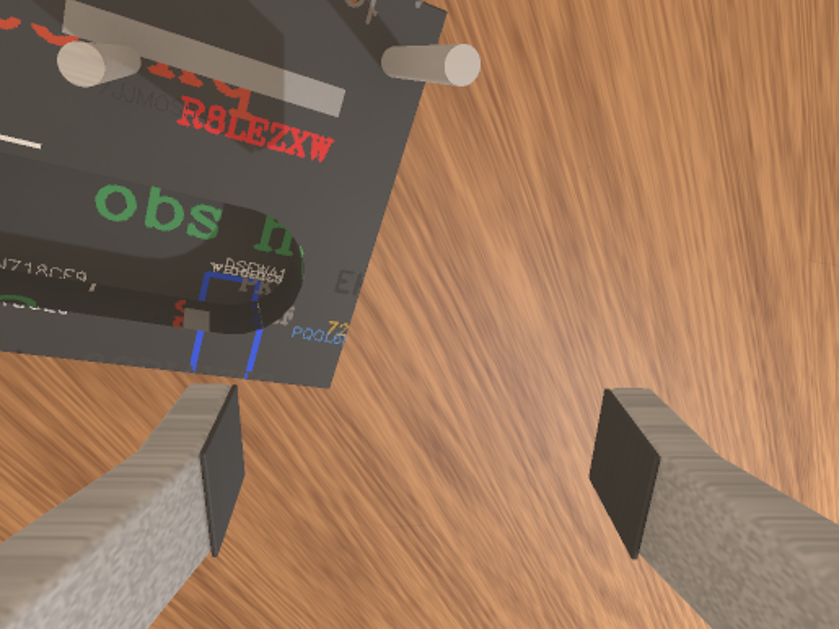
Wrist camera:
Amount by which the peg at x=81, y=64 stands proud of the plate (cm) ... 5 cm
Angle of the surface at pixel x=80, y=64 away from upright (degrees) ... 90 deg
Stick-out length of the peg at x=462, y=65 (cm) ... 4 cm
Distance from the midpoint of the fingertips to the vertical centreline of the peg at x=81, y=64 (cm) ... 9 cm
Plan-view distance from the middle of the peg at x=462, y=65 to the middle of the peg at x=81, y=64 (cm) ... 7 cm
